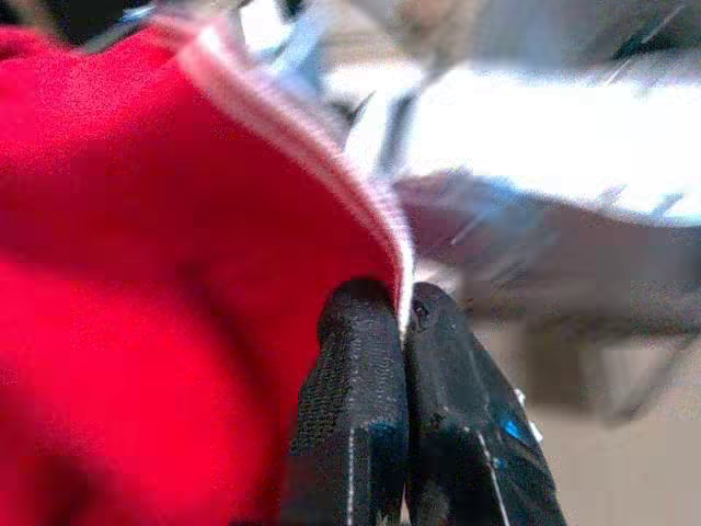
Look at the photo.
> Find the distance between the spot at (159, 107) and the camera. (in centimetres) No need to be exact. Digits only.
8
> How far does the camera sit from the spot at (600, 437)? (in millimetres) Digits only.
848
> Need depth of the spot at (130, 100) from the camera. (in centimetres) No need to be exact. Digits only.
8
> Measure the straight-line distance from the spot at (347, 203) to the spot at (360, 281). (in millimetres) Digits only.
14
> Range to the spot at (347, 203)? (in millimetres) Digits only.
78
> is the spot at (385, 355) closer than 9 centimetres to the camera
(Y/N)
Y
